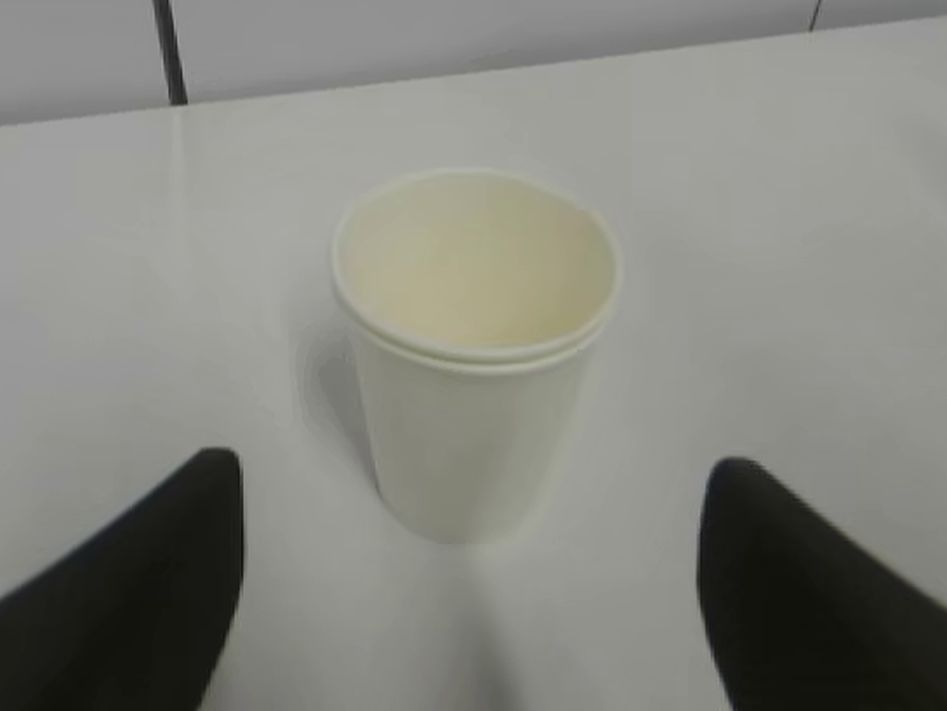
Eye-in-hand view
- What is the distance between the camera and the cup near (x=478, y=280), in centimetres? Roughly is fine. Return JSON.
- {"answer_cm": 26}
